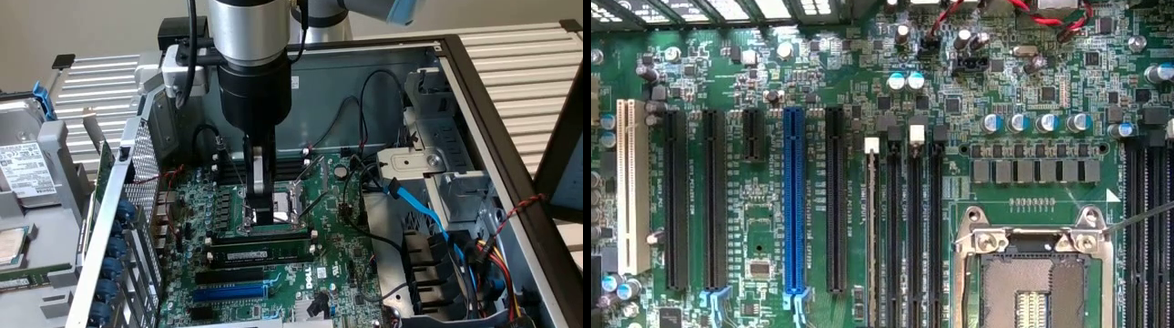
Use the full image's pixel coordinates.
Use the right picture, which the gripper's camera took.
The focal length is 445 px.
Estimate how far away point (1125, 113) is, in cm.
21.2
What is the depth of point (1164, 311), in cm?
20.8
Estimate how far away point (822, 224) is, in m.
0.224
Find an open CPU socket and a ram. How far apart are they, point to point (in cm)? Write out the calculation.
Open CPU socket: pixel (1032, 311), depth ≈ 21.6 cm
Ram: pixel (871, 237), depth ≈ 21.7 cm
Offset across the image ≈ 8.7 cm
Depth offset = 21.7 - 21.6 = 0.1 cm
Total distance = √(offset across the image² + depth offset²) = √(8.7² + 0.1²) = 8.7 cm
